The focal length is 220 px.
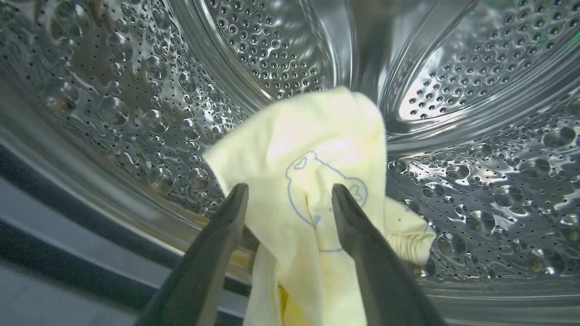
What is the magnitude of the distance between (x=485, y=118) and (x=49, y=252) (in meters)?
0.44

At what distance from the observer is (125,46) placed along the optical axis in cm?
20.8

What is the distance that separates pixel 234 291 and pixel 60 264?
8.6cm

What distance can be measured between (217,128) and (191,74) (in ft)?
0.26

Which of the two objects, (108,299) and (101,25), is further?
(101,25)

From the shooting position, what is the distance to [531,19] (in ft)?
0.76

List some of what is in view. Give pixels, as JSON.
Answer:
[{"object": "garment", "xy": [307, 135]}]

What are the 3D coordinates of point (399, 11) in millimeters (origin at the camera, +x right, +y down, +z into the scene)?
(123, -162, 243)

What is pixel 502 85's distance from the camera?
0.934ft

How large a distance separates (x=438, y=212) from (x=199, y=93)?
0.34m

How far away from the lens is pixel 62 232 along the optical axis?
84mm

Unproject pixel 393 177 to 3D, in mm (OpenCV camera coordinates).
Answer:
(158, 32, 336)

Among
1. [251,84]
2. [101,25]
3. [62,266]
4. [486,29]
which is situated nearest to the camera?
[62,266]

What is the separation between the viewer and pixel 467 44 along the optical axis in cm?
26.1

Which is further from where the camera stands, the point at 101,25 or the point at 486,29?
the point at 486,29

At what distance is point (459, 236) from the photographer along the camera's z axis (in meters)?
0.24

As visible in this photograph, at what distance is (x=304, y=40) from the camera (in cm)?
29.4

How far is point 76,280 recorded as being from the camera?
3.34 inches
